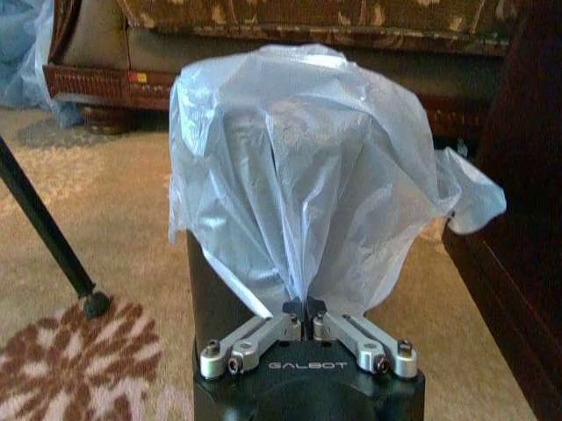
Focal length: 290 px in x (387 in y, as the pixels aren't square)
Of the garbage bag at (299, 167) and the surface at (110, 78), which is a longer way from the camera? the surface at (110, 78)
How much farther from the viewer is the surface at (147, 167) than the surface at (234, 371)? 26.0in
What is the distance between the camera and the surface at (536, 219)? 20.8in
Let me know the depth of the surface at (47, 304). 17.0in
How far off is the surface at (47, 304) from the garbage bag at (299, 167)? 18.0in
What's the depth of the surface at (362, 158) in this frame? 7.8in
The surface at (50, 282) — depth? 18.3in
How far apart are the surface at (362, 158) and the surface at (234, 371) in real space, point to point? 5.2in
